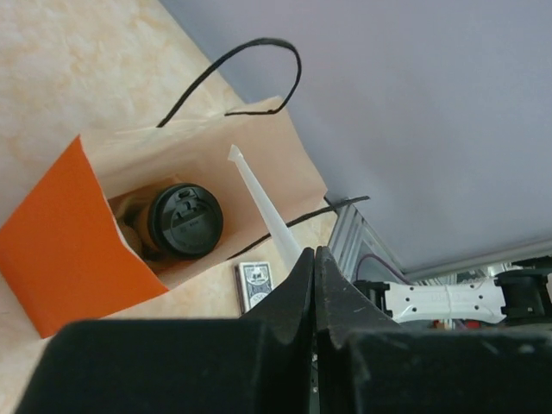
**Question:** Tell me the distance between the camera and point (45,257). I need it in centimeters. Leave out the unit.
**Answer:** 33.0

**Question:** Tell me the distance between the camera and point (149,67). I need it in centimeters. Leave out the unit.
**Answer:** 63.0

**Question:** Tell me the distance between the camera and point (26,111). I need it in centimeters. Leave out the unit.
**Answer:** 48.0

**Question:** Tell me the distance between the camera and point (216,297). I need it in centimeters. Leave out the unit.
**Answer:** 58.0

**Question:** Tell me the distance between the camera and point (140,90). I need it in centimeters. Leave out the unit.
**Answer:** 60.3

**Question:** Tell me the distance between the camera and point (500,153). I need it in centimeters. Leave out the unit.
**Answer:** 69.2

**Question:** Is the gap between the camera and point (38,39) smaller than 80 cm? Answer yes or no.
**Answer:** Yes.

**Question:** Estimate, in the real 3D scene, the distance from point (500,153) to point (26,111). I need it in centimeters. Leave out the unit.
**Answer:** 77.3

